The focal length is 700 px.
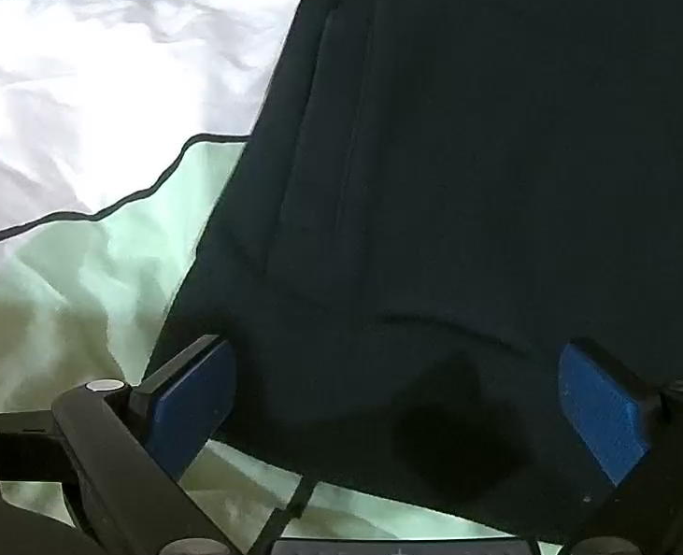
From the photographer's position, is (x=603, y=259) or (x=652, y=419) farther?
(x=603, y=259)

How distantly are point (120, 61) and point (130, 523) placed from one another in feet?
0.863

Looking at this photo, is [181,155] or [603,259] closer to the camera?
[603,259]

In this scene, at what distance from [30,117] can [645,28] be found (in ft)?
0.877

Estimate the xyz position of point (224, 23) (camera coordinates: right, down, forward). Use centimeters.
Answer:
(-5.3, -11.2, 29.4)

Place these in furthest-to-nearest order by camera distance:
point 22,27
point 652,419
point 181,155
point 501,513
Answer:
point 22,27
point 181,155
point 501,513
point 652,419

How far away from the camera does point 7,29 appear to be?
325mm

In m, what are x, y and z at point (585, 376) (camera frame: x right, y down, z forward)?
(0.046, 0.019, 0.126)

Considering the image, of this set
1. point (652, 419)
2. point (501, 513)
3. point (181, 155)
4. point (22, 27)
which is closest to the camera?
point (652, 419)

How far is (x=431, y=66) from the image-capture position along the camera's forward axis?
0.256 m

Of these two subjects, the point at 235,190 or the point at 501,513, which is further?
the point at 235,190

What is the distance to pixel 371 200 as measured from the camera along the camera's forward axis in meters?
0.220

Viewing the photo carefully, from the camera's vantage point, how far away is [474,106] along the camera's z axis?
0.808 ft

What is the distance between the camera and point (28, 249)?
21.7cm

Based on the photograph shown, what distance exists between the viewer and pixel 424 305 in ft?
0.662

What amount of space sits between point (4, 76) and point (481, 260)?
24.0 centimetres

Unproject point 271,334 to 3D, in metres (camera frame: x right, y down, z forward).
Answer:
(-0.020, 0.016, 0.196)

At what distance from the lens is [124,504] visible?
74mm

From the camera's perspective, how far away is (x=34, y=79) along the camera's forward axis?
294 millimetres

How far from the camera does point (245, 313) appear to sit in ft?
0.649

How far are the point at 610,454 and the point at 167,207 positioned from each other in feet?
0.604

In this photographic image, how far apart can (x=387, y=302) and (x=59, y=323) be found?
98mm

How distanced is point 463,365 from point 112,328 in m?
0.112
